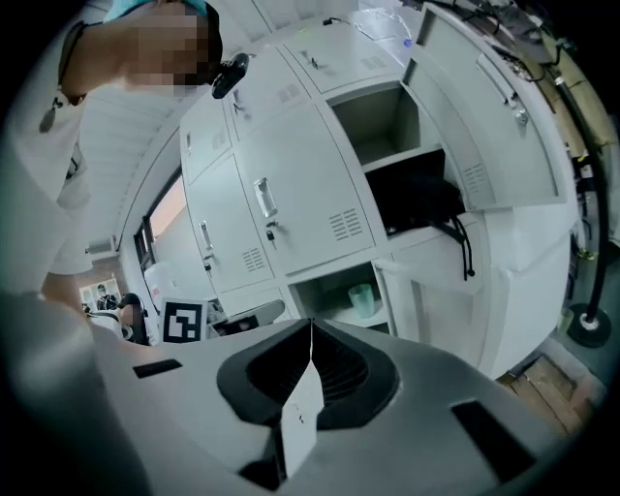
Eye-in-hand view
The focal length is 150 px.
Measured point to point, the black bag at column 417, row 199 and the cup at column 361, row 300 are 13.9 inches apart.
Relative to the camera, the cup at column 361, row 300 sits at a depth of 18.3 inches.
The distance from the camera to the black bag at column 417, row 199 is 12.6 inches.
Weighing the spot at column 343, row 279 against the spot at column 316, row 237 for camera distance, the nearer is the spot at column 316, row 237.
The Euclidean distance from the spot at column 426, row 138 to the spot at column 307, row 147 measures 15.7 inches.
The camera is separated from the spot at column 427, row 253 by 12.0 inches.
